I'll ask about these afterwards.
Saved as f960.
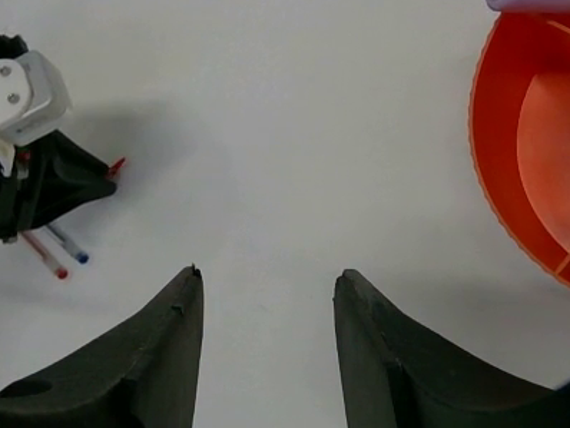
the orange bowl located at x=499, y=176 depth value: 9.4 inches.
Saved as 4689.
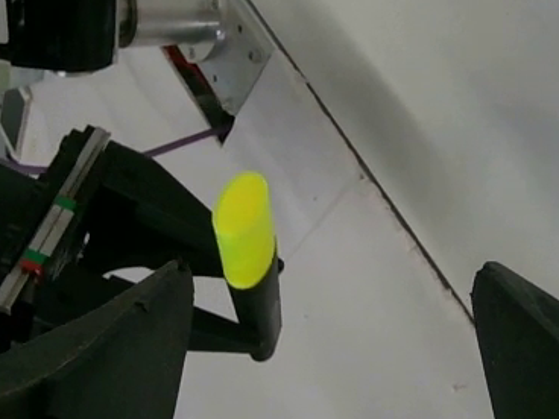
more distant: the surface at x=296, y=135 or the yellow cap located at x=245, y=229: The surface at x=296, y=135.
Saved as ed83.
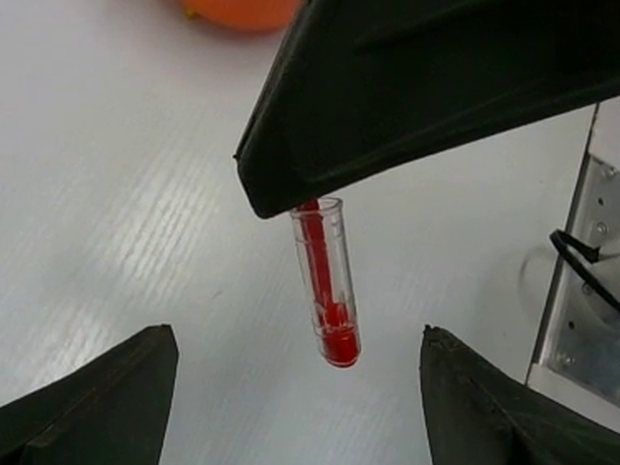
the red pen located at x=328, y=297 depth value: 5.3 inches.
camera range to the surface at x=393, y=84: 4.8 inches.
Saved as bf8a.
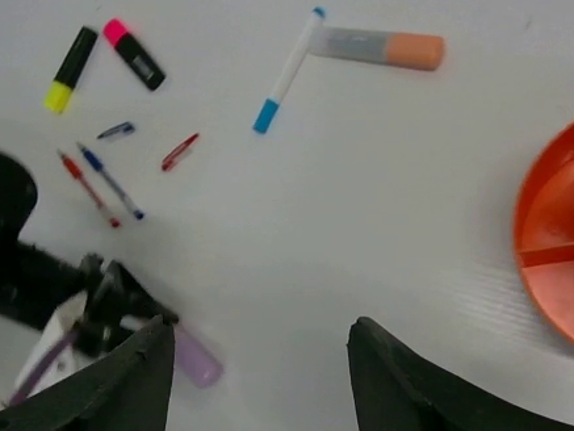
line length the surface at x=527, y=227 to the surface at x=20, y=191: 12.8 inches.
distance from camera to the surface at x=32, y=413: 3.1 inches.
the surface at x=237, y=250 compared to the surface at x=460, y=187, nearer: The surface at x=460, y=187.
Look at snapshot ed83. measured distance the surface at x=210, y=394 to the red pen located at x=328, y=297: 10.9 inches.
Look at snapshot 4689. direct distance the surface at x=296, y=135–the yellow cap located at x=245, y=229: 12.0 inches.
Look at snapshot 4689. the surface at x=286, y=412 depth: 23.5 inches.
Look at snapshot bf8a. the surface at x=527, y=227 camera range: 13.4 inches.
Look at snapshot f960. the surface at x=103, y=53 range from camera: 19.6 inches.
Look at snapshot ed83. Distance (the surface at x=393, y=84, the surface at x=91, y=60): 14.2 inches.
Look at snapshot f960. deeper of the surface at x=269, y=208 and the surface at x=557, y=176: The surface at x=269, y=208.
